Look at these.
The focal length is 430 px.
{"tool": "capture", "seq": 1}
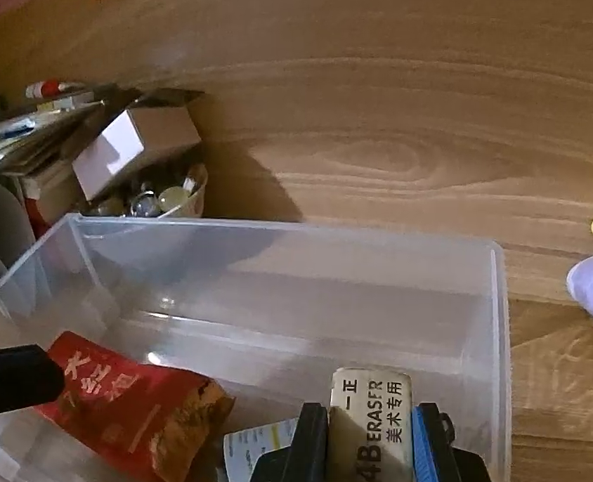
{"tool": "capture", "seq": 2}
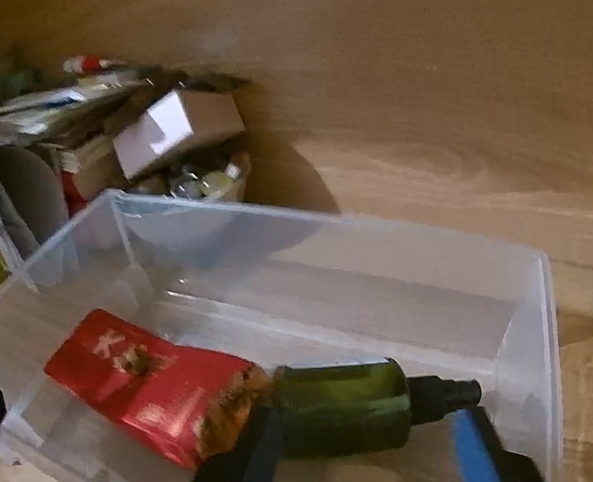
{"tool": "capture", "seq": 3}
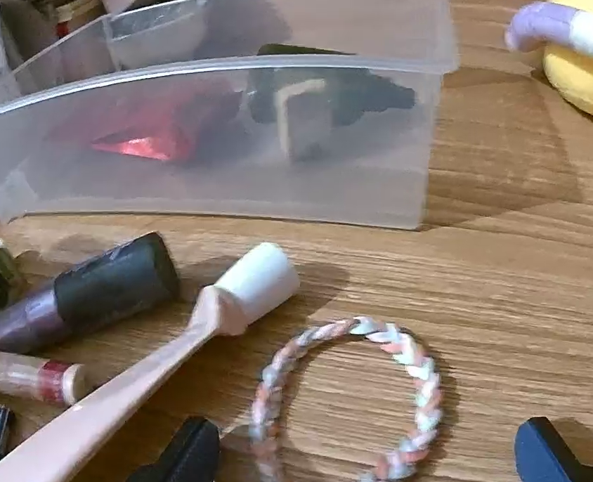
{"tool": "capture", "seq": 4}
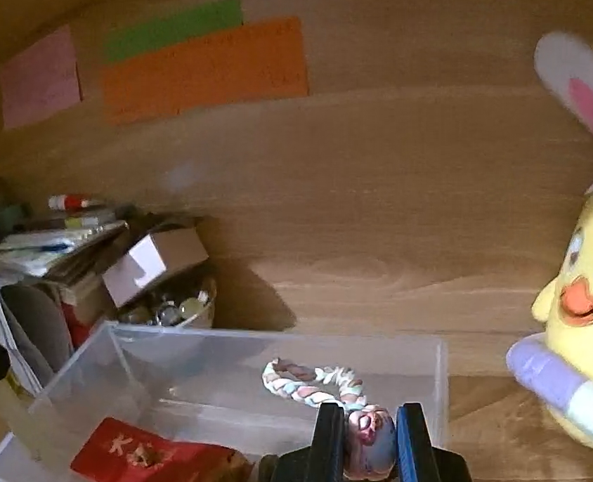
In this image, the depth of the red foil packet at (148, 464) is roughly 24.7 cm.
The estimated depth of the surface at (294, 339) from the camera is 26.9 cm.
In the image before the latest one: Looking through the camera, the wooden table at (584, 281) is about 14.3 cm away.
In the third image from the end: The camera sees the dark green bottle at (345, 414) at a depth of 15.9 cm.
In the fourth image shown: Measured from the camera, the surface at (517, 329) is 33.9 cm away.
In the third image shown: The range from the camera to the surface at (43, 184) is 20.9 cm.
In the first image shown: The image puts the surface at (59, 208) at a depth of 30.8 cm.
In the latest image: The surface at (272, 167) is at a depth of 36.1 cm.
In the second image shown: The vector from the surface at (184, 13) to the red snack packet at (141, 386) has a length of 27.9 cm.
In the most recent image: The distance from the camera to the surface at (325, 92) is 32.1 cm.
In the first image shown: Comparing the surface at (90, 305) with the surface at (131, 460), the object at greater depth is the surface at (90, 305).
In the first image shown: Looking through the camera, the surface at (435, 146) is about 27.7 cm away.
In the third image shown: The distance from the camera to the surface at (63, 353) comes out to 15.3 cm.
